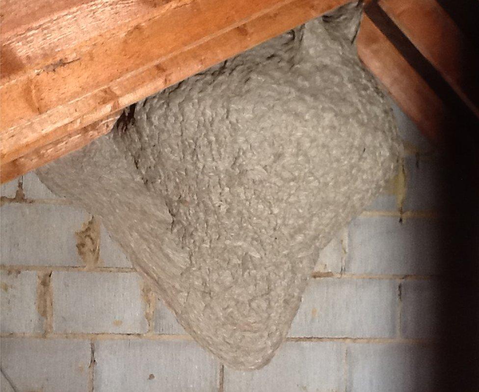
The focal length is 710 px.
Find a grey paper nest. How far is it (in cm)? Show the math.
Pixel: (241, 182)
Endpoints: (148, 280), (357, 57)
Apparent size = √((357 − 148)² + (280 − 57)²) = 306 px
Actual size ≈ 88.0 cm
Distance = focal length × actual size / apparent size = 710 × 88.0 / 306 = 204.2 cm
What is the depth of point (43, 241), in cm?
229.2
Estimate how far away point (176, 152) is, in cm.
198.8
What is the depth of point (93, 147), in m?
2.103
